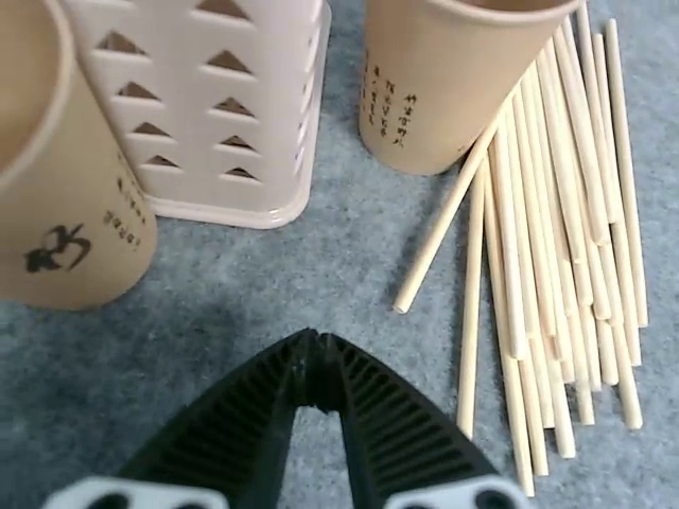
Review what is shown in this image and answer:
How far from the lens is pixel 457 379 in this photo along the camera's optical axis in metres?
0.170

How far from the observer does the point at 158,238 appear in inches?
6.94

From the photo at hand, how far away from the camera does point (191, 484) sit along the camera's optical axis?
0.076 m

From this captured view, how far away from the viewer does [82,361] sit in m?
0.153

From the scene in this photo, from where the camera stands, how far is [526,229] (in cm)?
19.6

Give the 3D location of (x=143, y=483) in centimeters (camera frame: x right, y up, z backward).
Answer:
(-3.1, -3.4, -7.2)

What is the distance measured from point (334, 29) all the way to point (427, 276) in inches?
5.47

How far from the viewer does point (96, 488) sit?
0.069 m

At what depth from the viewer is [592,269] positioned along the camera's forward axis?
0.628 feet

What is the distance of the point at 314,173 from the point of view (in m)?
0.200

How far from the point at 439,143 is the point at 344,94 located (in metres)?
0.061

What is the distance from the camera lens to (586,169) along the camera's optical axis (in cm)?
21.4

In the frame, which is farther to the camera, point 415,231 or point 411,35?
point 415,231

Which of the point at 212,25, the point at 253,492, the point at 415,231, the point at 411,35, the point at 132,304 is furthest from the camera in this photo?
the point at 415,231

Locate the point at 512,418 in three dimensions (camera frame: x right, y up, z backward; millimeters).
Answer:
(55, -56, -164)

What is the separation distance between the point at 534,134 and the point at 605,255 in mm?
63

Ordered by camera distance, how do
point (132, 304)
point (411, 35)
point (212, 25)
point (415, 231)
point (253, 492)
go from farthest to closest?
point (415, 231), point (132, 304), point (411, 35), point (212, 25), point (253, 492)

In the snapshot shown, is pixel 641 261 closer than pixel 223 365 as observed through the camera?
No

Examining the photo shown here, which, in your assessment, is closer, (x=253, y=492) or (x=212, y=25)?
(x=253, y=492)

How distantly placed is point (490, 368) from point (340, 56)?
160 mm

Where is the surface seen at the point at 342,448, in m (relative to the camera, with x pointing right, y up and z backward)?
(-0.003, -0.062, -0.153)

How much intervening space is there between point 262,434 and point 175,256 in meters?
0.103

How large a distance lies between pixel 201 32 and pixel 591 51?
0.760 feet
